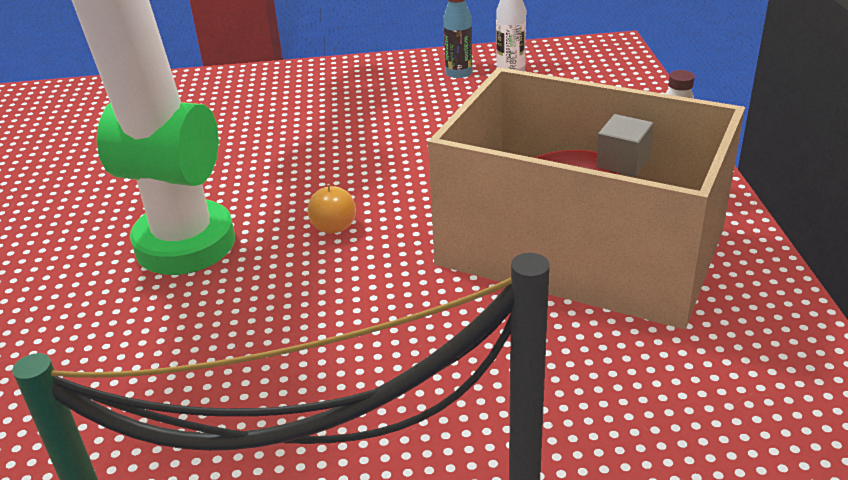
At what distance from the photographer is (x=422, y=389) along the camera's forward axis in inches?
35.81

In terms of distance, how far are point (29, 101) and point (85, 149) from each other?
0.226 meters

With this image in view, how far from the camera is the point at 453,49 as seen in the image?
1459 millimetres

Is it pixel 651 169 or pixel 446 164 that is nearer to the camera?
pixel 446 164

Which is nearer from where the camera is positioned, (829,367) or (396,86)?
(829,367)

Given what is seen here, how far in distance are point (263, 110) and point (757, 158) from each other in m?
0.945

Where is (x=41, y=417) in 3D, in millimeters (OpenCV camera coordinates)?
(-271, 126, 634)

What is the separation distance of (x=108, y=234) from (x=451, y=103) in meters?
0.559

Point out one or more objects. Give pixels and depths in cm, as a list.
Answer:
- block (624, 145): 100.2 cm

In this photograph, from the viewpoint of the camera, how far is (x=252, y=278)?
1073mm

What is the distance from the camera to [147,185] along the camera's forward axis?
3.416 ft

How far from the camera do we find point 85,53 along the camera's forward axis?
11.614 feet

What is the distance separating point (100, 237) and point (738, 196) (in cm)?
83.0

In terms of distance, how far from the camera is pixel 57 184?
4.173 ft

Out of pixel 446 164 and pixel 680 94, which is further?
pixel 680 94

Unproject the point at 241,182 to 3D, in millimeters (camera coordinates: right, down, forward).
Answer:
(-255, -80, 1252)

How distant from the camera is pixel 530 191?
95.4 cm

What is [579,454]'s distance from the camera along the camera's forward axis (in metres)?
0.832
